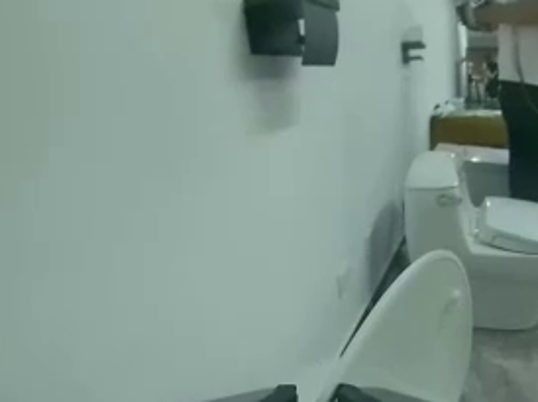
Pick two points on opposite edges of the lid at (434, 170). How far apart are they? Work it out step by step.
Real size ≈ 16.2 cm
Edges: (409, 170), (458, 170)
Apparent size = 458 − 409 = 49 px
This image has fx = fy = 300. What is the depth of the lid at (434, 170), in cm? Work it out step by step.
Distance from the camera = focal length × real size ÷ apparent size = 300 × 16.2 ÷ 49 = 99.2 cm
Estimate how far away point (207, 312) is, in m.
0.459
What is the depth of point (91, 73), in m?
0.254
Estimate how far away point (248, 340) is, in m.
0.561
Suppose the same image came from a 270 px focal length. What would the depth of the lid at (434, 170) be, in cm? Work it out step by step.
Distance from the camera = focal length × real size ÷ apparent size = 270 × 16.2 ÷ 49 = 89.3 cm
